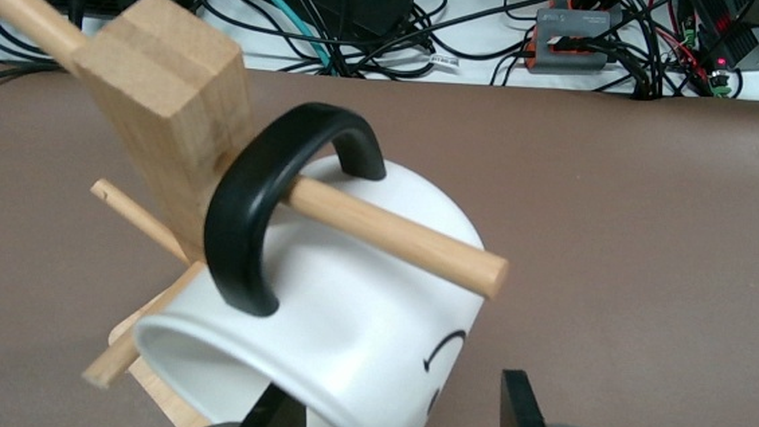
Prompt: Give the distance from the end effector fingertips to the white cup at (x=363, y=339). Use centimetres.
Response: 3.9 centimeters.

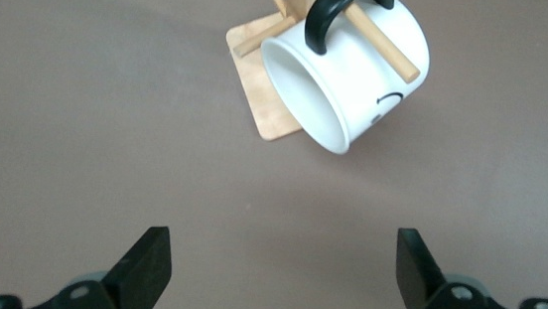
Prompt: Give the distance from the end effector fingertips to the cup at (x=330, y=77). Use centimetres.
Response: 10.8 centimeters.

